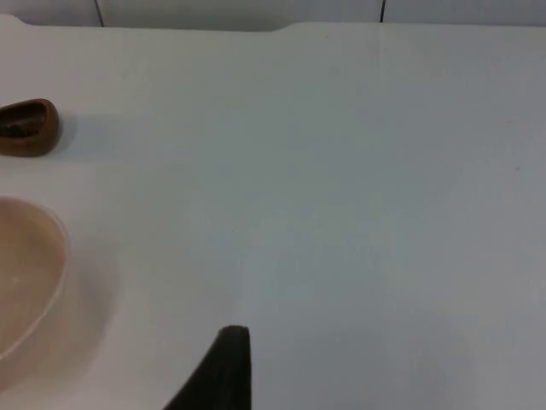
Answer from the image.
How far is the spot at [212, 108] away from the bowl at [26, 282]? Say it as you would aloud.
eleven inches

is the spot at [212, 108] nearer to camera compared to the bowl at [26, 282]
nope

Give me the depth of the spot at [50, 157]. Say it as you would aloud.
twenty-two inches

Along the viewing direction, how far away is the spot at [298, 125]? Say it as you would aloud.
twenty-three inches

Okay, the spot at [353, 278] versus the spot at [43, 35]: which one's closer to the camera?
the spot at [353, 278]

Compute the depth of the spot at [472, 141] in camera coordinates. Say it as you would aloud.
twenty-two inches

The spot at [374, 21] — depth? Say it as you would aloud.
twenty-nine inches

